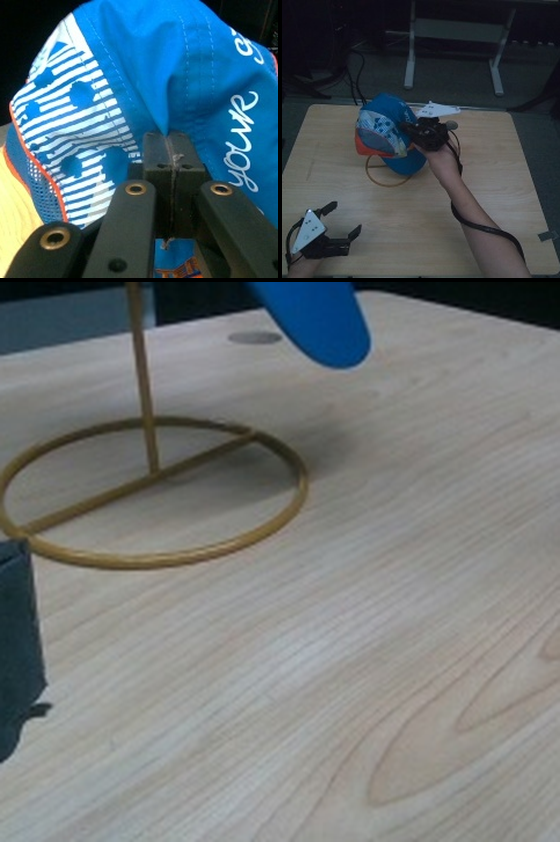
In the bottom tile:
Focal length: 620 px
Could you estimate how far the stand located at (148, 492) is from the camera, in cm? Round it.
Its depth is about 31 centimeters.
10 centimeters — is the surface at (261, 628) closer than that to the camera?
no
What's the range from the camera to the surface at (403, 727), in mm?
That's 190 millimeters.
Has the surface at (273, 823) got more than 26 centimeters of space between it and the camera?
no
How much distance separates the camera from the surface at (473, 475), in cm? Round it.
It's 33 centimeters away.
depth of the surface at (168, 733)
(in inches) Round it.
Depth: 7 inches.
